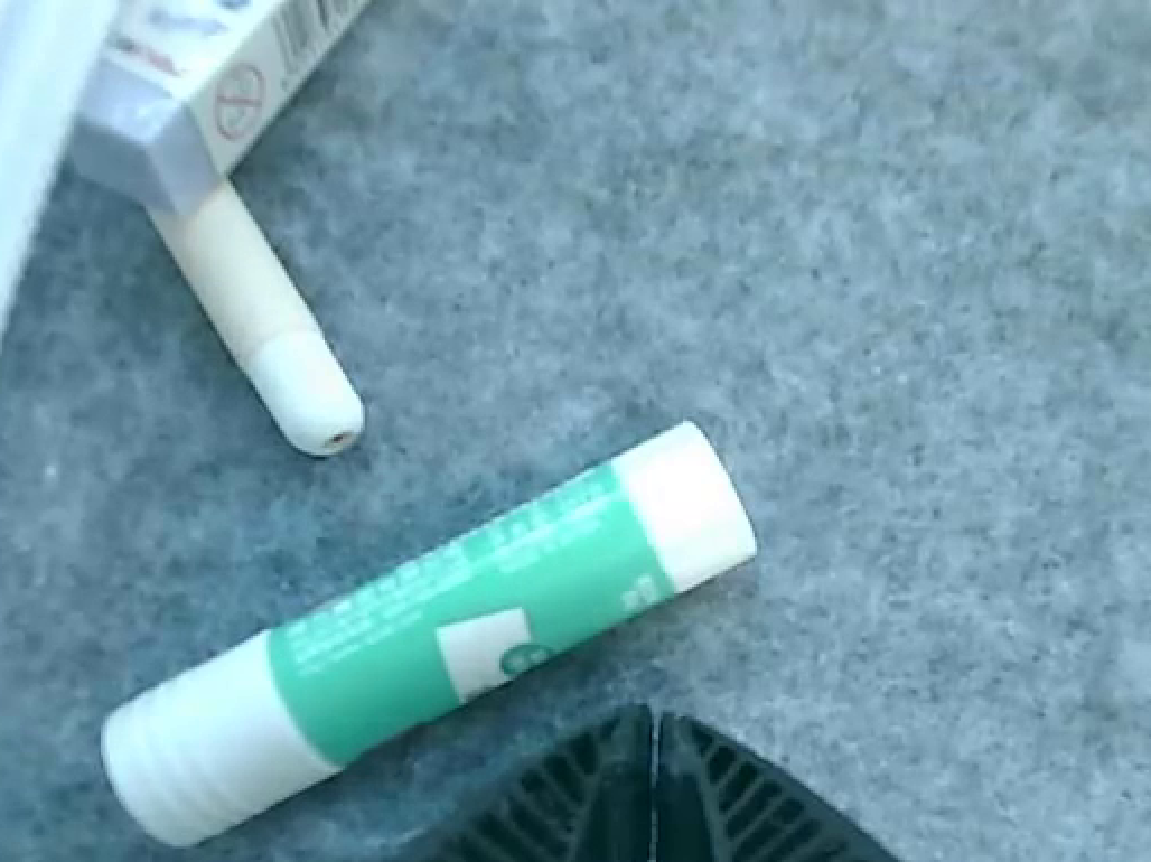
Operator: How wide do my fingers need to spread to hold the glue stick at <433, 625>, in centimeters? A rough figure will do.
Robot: Approximately 2cm
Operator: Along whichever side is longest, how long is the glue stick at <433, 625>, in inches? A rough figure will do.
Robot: Approximately 3in
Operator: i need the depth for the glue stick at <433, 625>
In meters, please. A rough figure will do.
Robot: Approximately 0.12m
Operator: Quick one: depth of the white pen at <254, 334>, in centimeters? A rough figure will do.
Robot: Approximately 14cm
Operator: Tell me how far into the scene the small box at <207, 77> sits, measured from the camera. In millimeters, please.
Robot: Approximately 127mm
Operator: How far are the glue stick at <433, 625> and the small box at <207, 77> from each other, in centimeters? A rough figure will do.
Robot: Approximately 7cm
